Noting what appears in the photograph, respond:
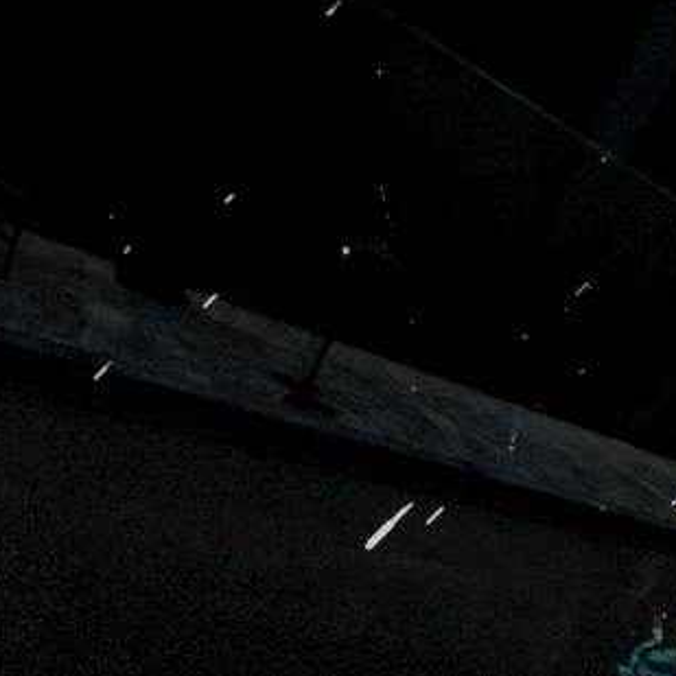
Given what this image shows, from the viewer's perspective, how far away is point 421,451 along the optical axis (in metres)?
8.85

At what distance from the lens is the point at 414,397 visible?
11.2m

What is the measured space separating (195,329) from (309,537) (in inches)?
163

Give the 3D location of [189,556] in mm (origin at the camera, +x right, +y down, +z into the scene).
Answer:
(-1112, 1700, 5303)

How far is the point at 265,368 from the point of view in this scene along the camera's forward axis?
933cm

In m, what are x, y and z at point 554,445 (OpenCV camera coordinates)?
(3.98, 2.02, 12.36)

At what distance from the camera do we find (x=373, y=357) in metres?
12.4

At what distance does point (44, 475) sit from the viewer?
18.2 feet

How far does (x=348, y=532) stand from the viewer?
6688mm

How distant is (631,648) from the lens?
688 cm

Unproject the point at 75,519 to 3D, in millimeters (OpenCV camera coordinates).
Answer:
(-1895, 1364, 5177)

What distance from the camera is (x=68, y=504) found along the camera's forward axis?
5.32 meters

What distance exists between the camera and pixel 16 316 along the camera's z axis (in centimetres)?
747
